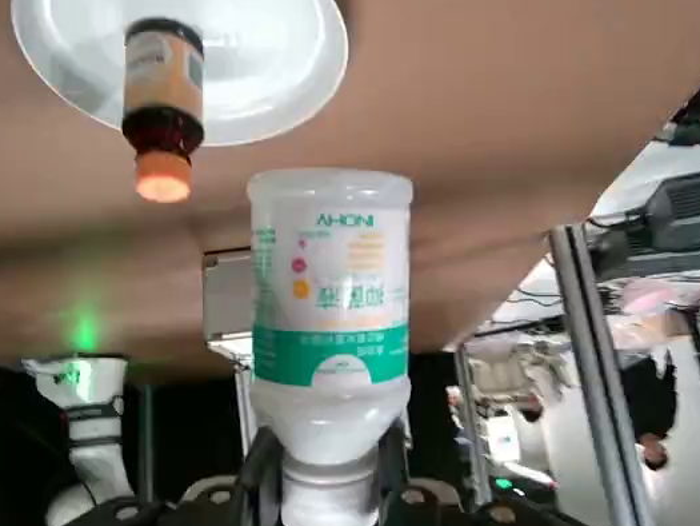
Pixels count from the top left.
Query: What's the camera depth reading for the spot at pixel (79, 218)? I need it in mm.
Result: 541
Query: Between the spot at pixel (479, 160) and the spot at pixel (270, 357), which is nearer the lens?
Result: spot at pixel (270, 357)
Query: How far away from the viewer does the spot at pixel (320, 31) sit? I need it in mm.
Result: 322
